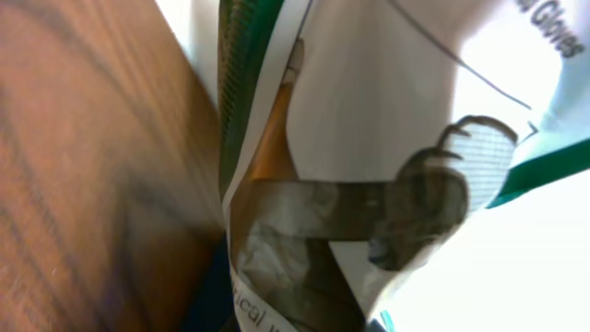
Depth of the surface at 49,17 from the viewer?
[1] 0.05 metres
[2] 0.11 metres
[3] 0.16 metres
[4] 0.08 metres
[3] 0.16 metres
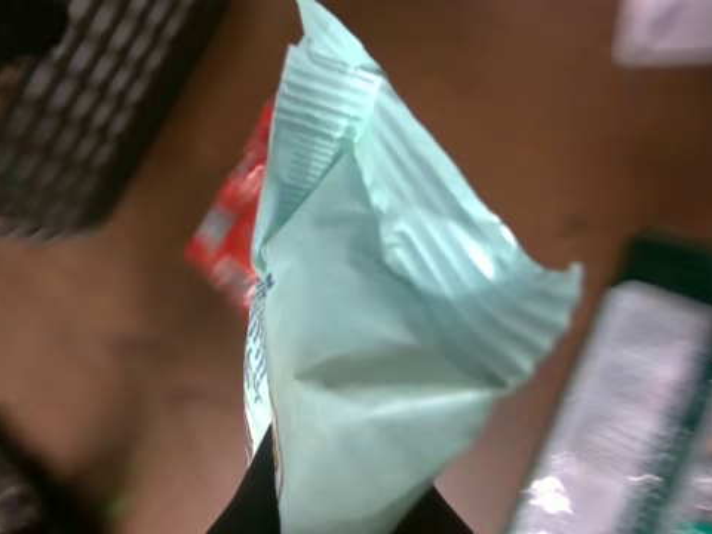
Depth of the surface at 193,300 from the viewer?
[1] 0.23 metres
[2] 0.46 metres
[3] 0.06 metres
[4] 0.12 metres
[2] 0.46 metres
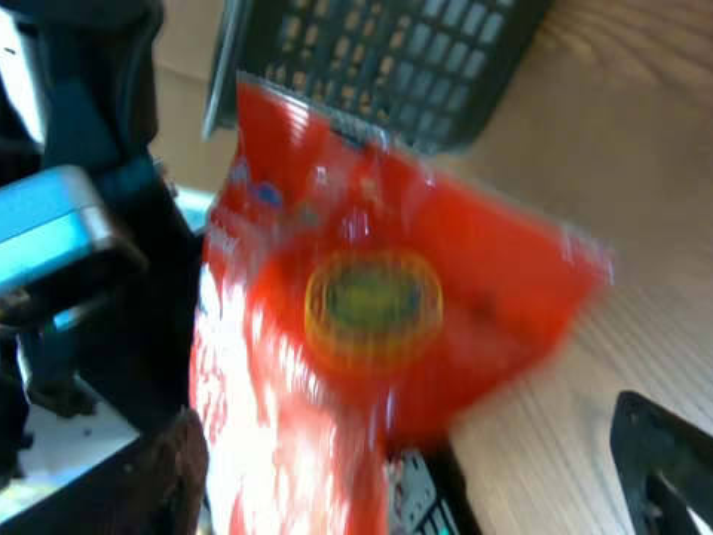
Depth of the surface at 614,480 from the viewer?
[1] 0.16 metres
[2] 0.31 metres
[2] 0.31 metres
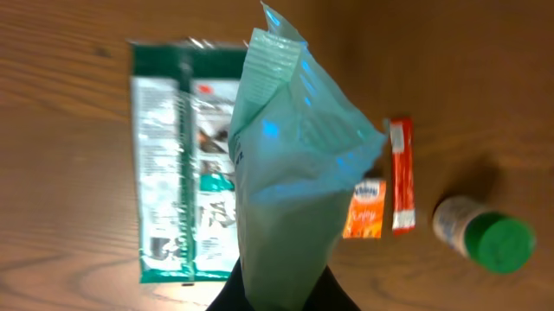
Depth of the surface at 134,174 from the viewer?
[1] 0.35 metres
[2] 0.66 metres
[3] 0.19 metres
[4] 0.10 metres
[1] 0.35 metres
